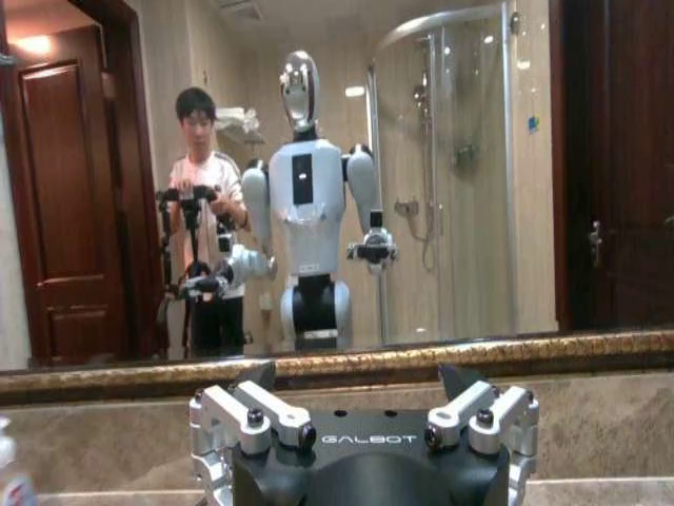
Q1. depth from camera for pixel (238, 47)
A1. about 2.76 meters

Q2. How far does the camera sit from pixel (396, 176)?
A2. about 2.96 meters

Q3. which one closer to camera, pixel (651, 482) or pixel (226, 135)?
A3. pixel (651, 482)

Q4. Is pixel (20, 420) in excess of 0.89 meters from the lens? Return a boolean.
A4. false

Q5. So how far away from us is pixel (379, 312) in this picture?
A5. about 3.02 meters

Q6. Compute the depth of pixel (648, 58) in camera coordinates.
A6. about 1.13 meters

